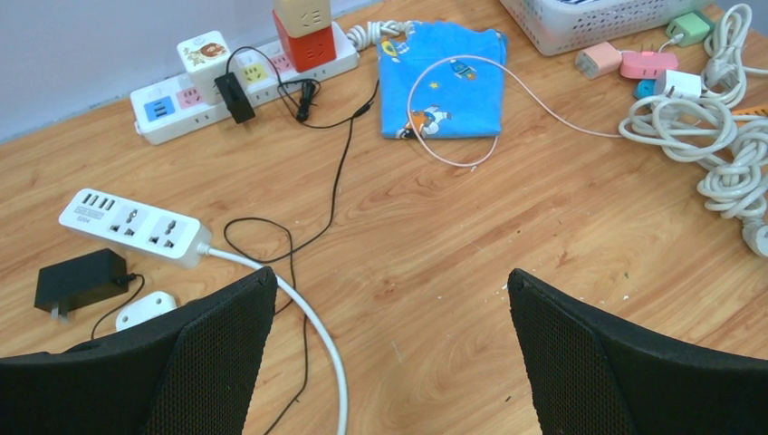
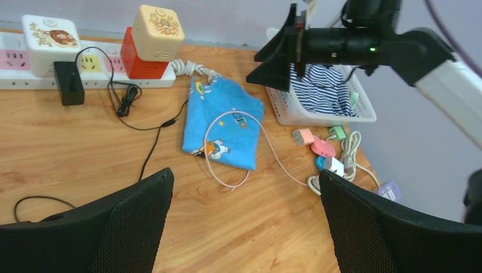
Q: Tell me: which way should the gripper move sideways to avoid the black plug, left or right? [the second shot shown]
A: right
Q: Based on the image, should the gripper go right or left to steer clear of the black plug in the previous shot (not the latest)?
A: right
